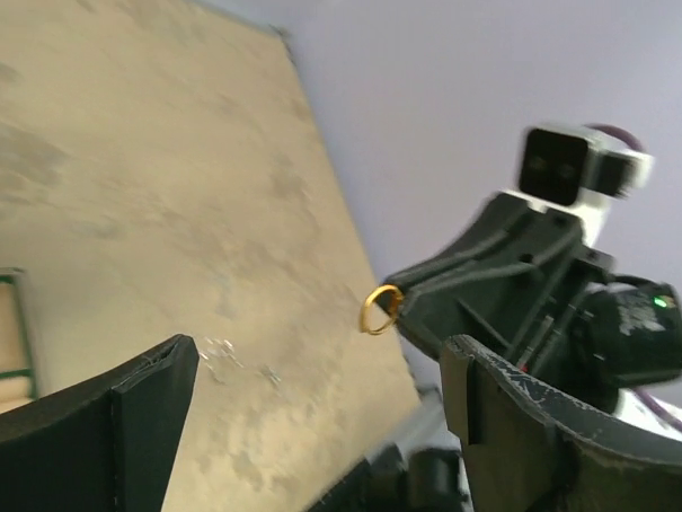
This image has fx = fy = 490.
**Find the distance between the spot at <499, 440> and the camera. Report lengths in cm. Just the number.**
10

**Guess how far the spot at <55, 221> is from the lens. Report lengths in cm. Just the number.**
44

**Work out whether the spot at <104, 321> or the spot at <592, 229> is the more distant one.**
spot at <104, 321>

**The spot at <522, 501> closer than 4 cm to the lens? True or false?**
False

**Along the viewing direction, how far away is the spot at <389, 309> (cm)? Just the number.**
20

**Give the depth of the spot at <328, 434> relative to the camera. Report lengths in cm. Just the number.**
62

**what is distance between the spot at <389, 309> and the spot at <328, 434>
Report lengths in cm. Just the number.**
47

